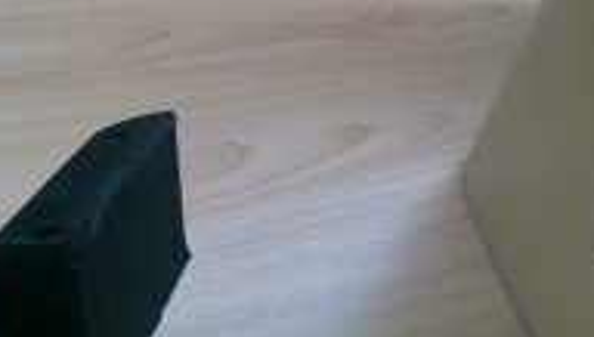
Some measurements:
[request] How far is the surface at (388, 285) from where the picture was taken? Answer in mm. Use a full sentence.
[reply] The distance between the lens and the surface at (388, 285) is 228 millimetres.
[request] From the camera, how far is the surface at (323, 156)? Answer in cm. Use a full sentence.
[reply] From the viewpoint of this photo, the surface at (323, 156) is 25.3 centimetres away.
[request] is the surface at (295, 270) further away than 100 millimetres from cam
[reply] Yes
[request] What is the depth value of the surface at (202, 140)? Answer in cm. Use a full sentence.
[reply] The surface at (202, 140) is at a depth of 24.9 centimetres.
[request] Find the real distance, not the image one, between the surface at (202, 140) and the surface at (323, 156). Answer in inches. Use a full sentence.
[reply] distance from the surface at (202, 140) to the surface at (323, 156) is roughly 1.8 inches
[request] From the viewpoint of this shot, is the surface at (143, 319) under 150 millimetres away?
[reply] Yes
